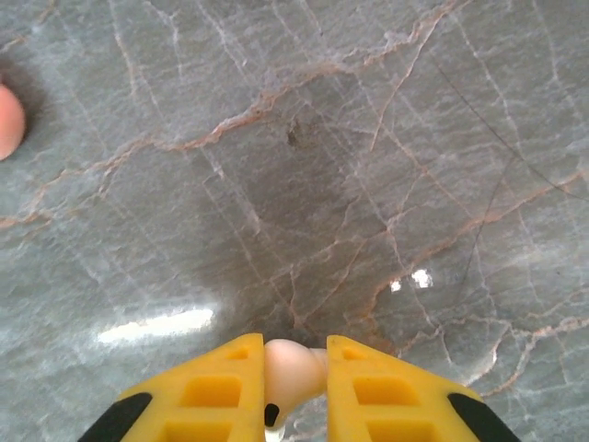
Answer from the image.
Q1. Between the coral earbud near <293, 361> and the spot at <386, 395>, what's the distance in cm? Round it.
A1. 2 cm

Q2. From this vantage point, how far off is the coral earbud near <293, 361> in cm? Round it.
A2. 8 cm

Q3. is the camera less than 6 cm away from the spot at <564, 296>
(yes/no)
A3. No

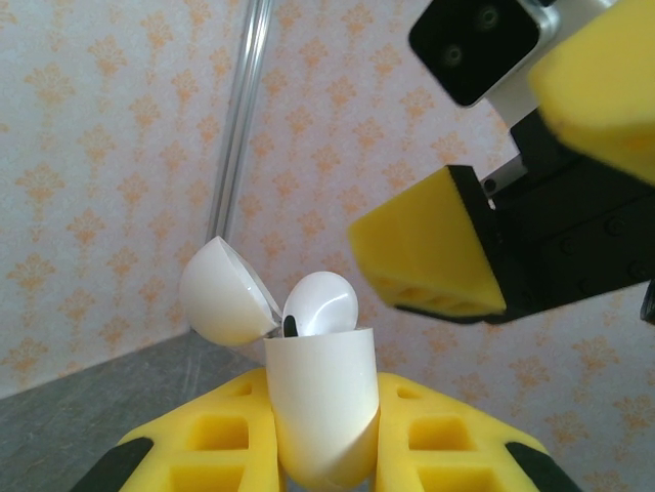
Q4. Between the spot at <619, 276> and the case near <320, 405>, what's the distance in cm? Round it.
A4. 11 cm

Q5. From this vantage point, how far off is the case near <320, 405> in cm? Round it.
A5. 7 cm

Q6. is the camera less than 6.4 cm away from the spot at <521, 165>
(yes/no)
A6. No

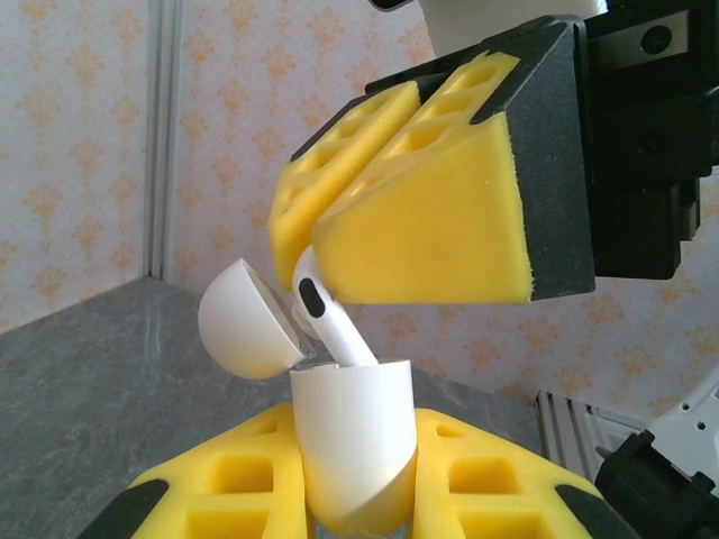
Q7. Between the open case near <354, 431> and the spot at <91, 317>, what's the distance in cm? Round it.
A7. 70 cm

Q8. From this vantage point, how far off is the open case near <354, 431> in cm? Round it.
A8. 7 cm

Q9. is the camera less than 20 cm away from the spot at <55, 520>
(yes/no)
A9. No

